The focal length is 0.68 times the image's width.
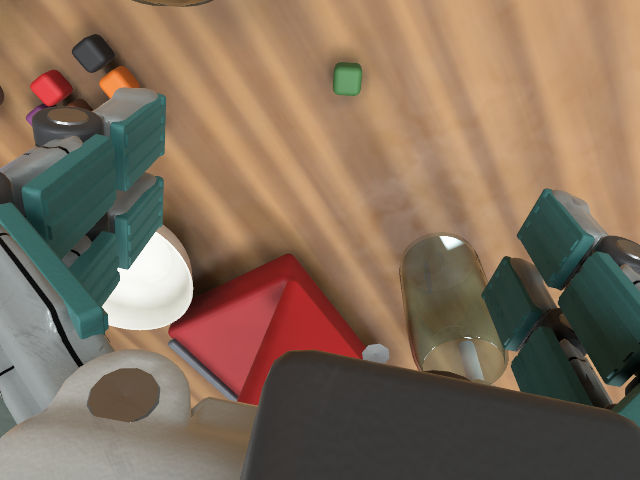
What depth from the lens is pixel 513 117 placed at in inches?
14.38

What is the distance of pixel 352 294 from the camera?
0.487 m

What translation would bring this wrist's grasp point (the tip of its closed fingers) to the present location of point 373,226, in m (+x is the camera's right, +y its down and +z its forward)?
(0.045, -0.002, 0.286)

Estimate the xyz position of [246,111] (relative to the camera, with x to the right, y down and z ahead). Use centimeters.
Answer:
(-6.3, -11.0, 37.8)

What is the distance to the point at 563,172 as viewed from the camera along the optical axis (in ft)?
1.279

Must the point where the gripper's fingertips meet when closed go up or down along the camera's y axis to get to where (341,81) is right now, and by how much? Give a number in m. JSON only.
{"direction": "up", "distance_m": 0.110}

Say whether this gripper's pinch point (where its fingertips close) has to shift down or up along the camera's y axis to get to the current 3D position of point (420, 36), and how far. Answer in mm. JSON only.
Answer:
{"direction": "up", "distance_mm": 144}

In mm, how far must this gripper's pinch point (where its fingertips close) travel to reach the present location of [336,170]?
260

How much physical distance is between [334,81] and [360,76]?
0.79 inches

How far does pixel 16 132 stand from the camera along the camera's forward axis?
0.403 meters

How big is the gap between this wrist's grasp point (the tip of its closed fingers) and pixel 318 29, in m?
0.241

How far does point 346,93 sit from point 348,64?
0.022 m

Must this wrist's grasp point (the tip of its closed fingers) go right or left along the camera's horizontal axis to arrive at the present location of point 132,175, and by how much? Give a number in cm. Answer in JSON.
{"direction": "left", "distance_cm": 5.8}

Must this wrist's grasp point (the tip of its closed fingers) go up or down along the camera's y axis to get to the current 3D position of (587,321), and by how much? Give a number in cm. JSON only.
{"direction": "down", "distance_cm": 3.2}

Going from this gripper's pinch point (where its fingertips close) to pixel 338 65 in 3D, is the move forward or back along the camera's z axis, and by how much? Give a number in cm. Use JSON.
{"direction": "forward", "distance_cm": 18.8}

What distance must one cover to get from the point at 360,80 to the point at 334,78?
2.0 centimetres

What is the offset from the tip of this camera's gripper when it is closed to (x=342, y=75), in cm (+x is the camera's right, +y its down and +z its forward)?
(0.9, -11.3, 18.5)

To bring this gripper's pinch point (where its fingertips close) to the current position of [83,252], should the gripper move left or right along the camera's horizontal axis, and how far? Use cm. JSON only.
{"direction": "left", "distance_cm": 6.7}

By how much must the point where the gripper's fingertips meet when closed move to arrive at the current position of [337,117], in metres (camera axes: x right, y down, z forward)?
(0.007, -0.093, 0.226)

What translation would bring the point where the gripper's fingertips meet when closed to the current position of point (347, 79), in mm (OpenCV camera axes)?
(13, -111, 186)
